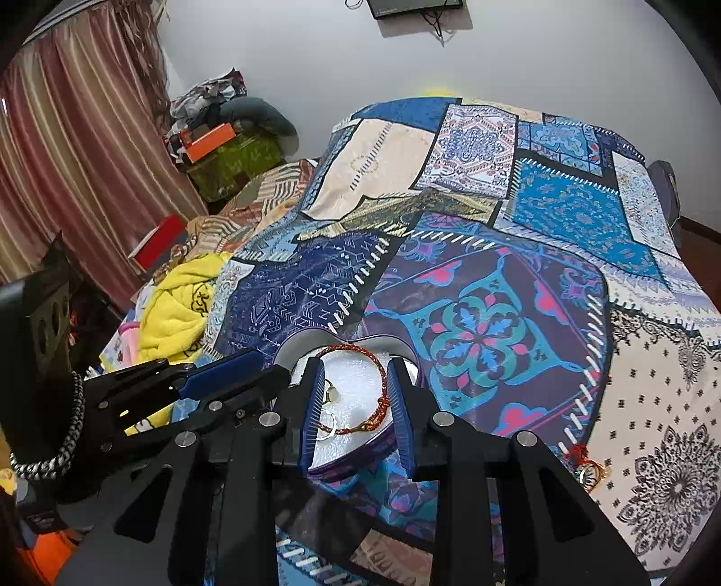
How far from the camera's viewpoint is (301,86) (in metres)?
1.170

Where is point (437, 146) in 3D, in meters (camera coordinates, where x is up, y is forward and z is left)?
(0.302, 0.479, -0.171)

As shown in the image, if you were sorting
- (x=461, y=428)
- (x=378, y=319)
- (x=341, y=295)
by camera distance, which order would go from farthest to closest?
1. (x=341, y=295)
2. (x=378, y=319)
3. (x=461, y=428)

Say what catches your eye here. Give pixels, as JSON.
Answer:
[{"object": "red-and-gold braided bracelet", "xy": [381, 368]}]

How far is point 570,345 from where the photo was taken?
143 mm

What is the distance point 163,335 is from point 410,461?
47.7 centimetres

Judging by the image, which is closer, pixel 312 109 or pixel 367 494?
pixel 367 494

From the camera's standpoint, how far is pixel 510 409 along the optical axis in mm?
144

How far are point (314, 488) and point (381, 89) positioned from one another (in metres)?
1.461

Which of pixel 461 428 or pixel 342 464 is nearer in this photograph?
pixel 461 428

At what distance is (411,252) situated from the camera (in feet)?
0.781

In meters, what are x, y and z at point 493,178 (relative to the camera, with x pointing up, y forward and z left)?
(0.205, 0.401, -0.242)

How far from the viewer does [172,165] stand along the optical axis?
1335 mm

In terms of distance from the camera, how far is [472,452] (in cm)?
6.2

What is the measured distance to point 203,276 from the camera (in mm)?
449

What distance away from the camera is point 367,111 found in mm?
548

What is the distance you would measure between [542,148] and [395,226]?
15.92 inches
